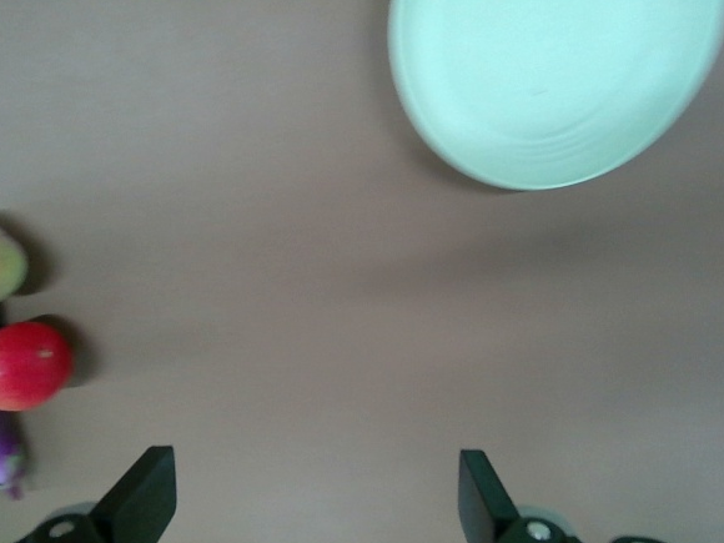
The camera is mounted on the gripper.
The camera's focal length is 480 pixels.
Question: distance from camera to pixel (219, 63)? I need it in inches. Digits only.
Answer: 14.6

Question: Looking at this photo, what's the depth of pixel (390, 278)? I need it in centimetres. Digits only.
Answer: 43.4

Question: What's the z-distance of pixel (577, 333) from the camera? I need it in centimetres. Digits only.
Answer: 45.3

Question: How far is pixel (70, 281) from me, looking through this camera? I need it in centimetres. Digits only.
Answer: 43.8

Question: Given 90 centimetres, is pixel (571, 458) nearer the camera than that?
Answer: Yes

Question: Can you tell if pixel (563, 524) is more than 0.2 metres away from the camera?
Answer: Yes

